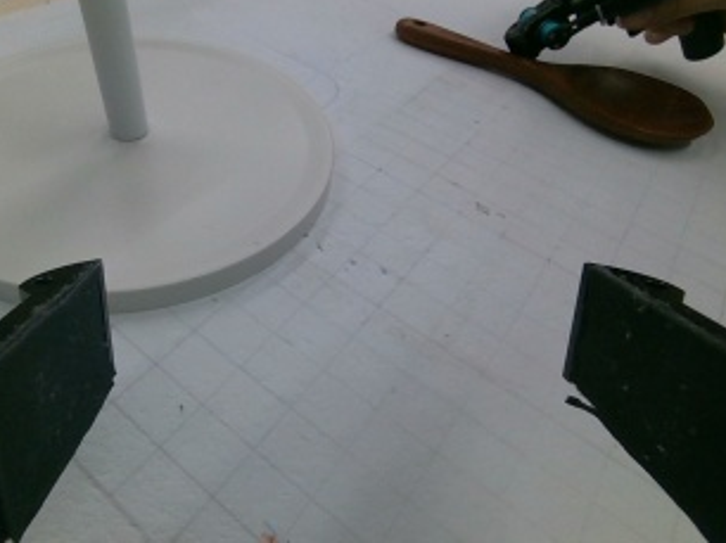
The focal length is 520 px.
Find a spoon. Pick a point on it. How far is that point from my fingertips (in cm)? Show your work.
Where the fingertips would meet: pixel (331, 292), depth ≈ 11.4 cm
Spoon: pixel (644, 110), depth ≈ 32.9 cm
Forward = object depth − fingertip depth = 32.9 − 11.4 = 21.5 cm
Right of the fingertips ≈ 22.0 cm
Down from the fingertips ≈ -10.3 cm
Straight-line distance = √(forward² + right² + down²) = √(21.5² + 22.0² + (-10.3)²) = 32.4 cm
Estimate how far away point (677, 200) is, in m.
0.284
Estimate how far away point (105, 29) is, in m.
0.213
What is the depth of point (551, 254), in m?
0.244
